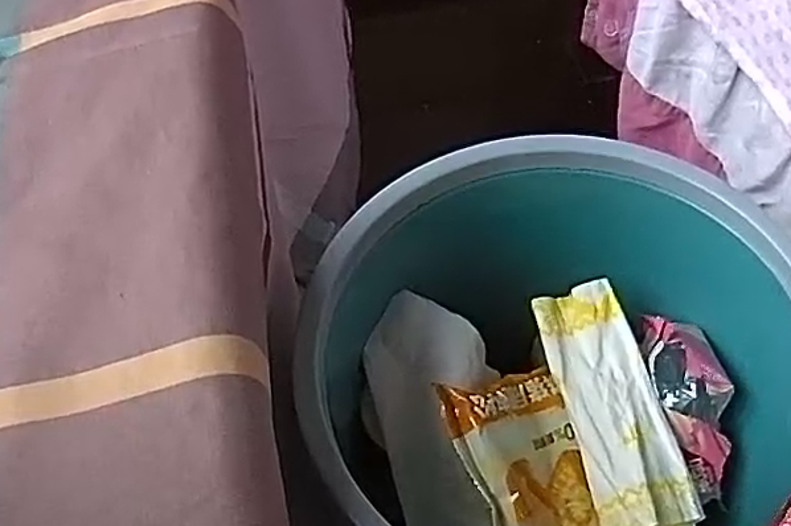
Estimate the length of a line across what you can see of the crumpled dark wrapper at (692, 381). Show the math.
True size ≈ 8.3 cm
Edge pixels: (667, 317), (727, 471)
Size in pixels = √((727 − 667)² + (471 − 317)²) = 165 px
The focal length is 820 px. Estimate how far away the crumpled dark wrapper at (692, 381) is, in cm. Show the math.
Distance = focal length × true size / size in pixels = 820 × 8.3 / 165 = 41.2 cm
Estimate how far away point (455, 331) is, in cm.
39.9
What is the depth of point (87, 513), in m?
0.234
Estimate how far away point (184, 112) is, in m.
0.317
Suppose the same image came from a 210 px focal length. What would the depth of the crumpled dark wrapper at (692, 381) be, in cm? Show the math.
Distance = focal length × true size / size in pixels = 210 × 8.3 / 165 = 10.6 cm
